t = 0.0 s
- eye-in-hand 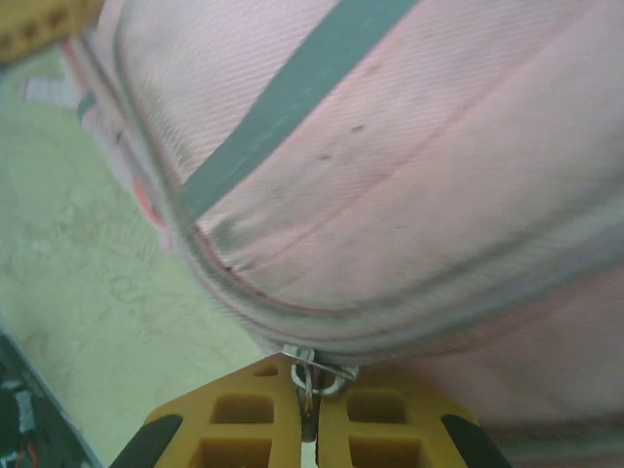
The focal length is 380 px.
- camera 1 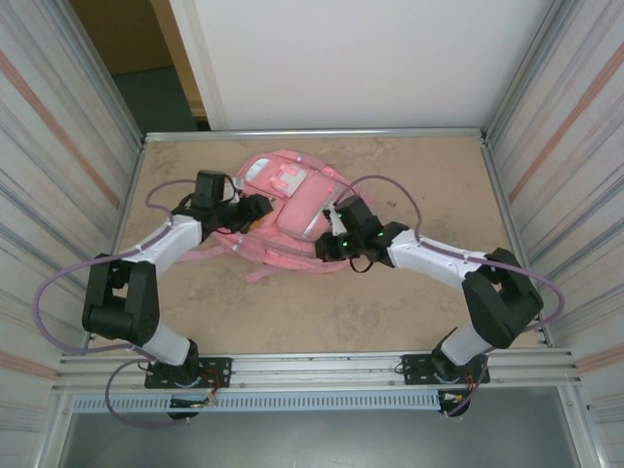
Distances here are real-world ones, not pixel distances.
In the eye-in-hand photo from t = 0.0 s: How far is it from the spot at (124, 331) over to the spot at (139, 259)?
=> 0.059 metres
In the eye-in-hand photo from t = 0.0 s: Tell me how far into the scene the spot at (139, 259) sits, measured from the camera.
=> 0.292 metres
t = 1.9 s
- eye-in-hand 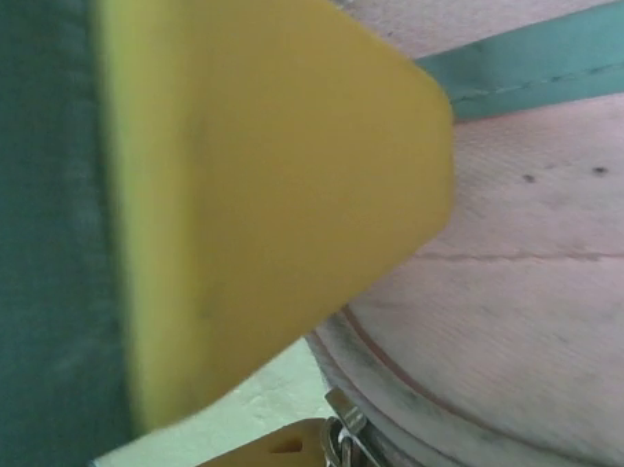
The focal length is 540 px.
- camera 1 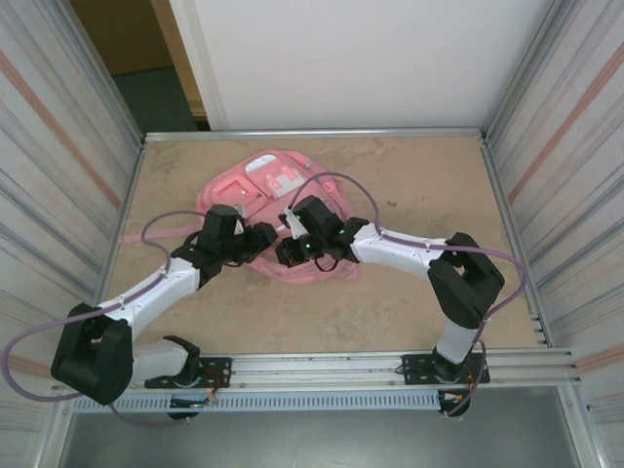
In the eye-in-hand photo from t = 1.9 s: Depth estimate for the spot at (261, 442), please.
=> 0.081 metres
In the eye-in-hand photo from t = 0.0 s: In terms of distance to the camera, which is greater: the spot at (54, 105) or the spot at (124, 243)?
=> The spot at (54, 105)
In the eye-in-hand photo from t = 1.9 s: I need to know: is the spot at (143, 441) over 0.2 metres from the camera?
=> Yes
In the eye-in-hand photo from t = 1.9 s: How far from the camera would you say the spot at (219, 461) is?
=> 0.075 metres
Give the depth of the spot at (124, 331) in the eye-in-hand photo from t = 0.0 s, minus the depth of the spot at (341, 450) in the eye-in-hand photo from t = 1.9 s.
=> 0.221 metres
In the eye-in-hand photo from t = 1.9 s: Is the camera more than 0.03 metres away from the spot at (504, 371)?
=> Yes
